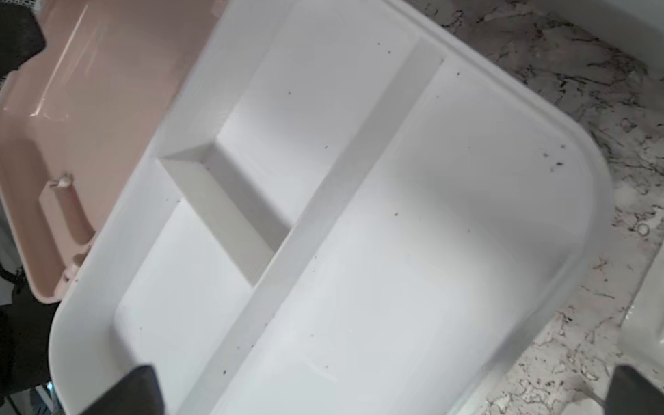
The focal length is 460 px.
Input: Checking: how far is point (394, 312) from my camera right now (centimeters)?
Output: about 17.3 centimeters
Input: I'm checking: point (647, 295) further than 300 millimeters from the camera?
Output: no
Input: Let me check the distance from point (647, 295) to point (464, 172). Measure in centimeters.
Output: about 13.3 centimeters
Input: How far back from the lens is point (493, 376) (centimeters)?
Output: about 12.9 centimeters
